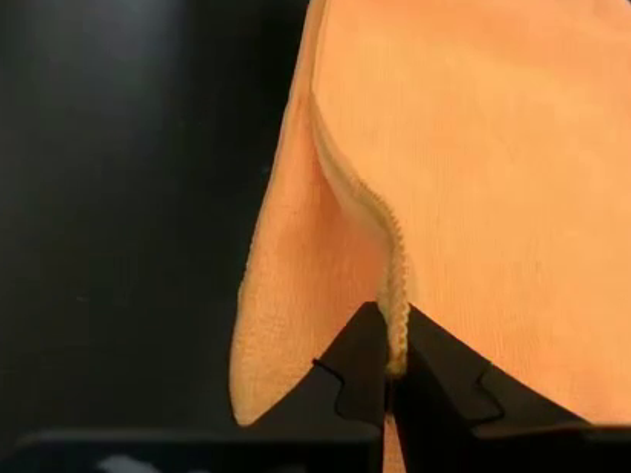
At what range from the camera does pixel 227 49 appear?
0.233 metres

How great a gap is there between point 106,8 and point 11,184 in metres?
0.115

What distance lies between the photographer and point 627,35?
0.863 feet

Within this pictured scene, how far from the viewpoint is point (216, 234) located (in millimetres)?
171

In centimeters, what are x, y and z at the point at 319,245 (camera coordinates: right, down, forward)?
(0.1, 0.3, 16.0)

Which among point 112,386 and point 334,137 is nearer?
point 112,386

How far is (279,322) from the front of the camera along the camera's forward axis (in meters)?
0.146

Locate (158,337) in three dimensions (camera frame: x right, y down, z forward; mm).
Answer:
(-46, 29, 147)

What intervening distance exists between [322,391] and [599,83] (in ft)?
0.785

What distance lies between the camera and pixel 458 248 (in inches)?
6.60

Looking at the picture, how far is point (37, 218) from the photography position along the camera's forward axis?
165 millimetres

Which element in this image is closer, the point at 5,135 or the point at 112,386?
the point at 112,386

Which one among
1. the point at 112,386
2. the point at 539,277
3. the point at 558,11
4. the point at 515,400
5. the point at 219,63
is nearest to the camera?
the point at 515,400

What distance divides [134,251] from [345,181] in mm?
73

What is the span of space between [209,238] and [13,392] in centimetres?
7.0

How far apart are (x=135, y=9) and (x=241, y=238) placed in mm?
146

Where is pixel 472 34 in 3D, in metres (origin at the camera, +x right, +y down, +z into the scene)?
(0.079, -0.101, 0.245)

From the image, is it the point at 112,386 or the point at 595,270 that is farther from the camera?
the point at 595,270

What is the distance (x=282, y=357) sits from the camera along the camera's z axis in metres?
0.140

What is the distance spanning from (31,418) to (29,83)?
0.139m

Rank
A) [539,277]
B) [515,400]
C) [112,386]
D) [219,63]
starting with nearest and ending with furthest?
[515,400]
[112,386]
[539,277]
[219,63]

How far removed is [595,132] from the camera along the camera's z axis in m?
0.215

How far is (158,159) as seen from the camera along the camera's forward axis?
0.188m
